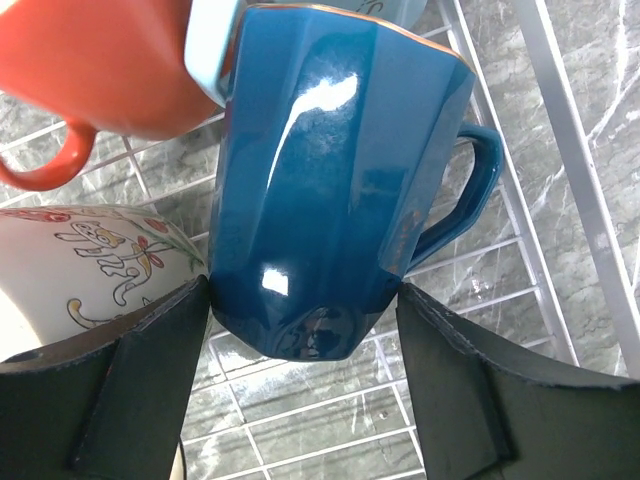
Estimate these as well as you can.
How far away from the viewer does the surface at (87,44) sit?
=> 10.8 cm
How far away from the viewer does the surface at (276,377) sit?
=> 25.5 cm
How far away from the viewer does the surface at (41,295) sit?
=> 9.5 cm
